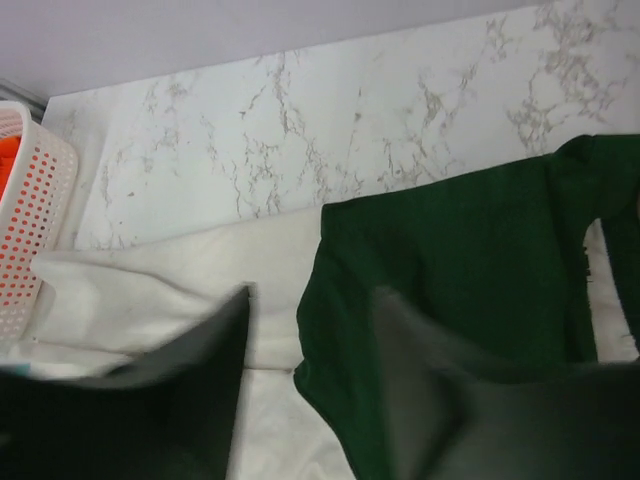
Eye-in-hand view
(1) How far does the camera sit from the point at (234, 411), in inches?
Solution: 4.2 inches
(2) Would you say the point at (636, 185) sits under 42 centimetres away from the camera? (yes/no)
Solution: Yes
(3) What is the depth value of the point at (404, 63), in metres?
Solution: 0.357 metres
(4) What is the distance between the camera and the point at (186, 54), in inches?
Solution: 18.6 inches
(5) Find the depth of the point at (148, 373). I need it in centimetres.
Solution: 7.2 centimetres
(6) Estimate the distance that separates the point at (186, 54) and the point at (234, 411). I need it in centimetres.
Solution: 47.6 centimetres
